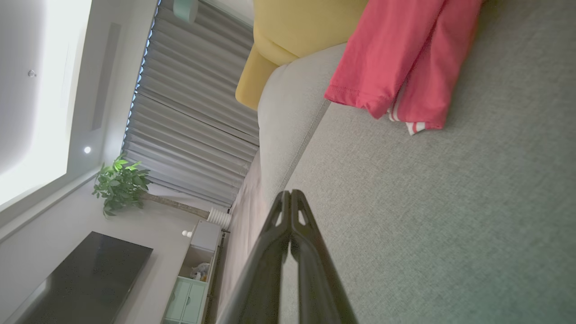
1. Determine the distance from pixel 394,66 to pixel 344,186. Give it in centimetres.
about 12.0 centimetres
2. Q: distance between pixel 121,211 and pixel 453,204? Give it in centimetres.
about 379.0 centimetres
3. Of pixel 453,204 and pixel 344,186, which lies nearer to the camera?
pixel 453,204
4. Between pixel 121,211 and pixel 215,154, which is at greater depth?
pixel 215,154
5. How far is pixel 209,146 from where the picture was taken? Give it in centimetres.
about 369.3 centimetres
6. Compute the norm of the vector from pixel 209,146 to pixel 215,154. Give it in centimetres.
about 17.1 centimetres
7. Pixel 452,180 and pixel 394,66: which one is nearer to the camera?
pixel 452,180
